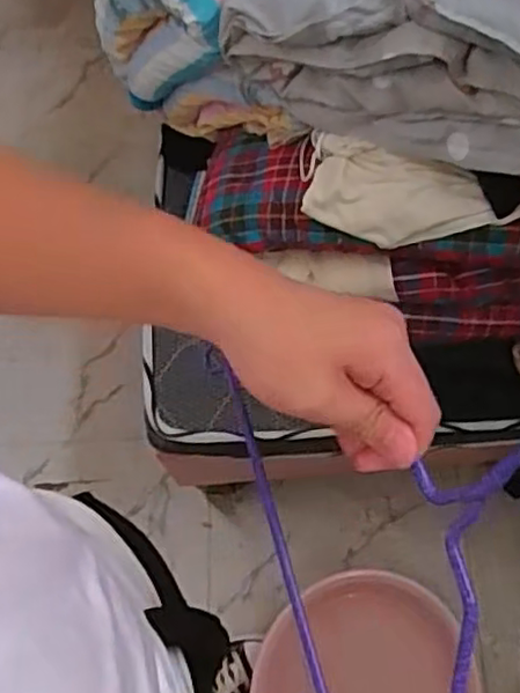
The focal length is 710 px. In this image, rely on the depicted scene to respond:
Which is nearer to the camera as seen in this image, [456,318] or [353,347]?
[353,347]

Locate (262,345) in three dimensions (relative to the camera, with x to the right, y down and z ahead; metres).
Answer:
(0.002, -0.002, 0.362)

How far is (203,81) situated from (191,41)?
9.3 centimetres

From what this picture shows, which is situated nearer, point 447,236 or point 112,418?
point 447,236

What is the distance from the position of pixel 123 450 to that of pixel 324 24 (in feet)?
3.25

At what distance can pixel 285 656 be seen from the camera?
4.107 ft

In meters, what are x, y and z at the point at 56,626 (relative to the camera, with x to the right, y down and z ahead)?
(-0.084, 0.118, 0.342)

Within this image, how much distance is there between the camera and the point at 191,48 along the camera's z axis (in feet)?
3.15

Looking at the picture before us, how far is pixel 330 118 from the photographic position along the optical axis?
0.90m

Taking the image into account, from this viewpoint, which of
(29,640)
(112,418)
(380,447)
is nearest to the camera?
(29,640)

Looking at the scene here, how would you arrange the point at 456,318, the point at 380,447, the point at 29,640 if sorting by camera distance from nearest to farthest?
the point at 29,640 < the point at 380,447 < the point at 456,318

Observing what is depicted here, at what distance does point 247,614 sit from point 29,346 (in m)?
0.68

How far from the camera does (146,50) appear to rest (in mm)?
1065

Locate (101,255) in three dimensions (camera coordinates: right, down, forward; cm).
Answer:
(-8.0, -4.9, 38.5)

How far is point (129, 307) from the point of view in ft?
1.31

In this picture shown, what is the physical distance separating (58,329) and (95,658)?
123.0 centimetres

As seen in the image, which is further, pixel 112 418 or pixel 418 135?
pixel 112 418

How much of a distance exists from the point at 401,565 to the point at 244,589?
0.944 feet

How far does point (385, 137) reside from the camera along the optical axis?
0.88m

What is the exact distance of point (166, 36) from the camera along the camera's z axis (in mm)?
1001

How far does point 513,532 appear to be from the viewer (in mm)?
1348

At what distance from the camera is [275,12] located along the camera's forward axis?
799mm

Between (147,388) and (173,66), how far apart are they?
48.4cm
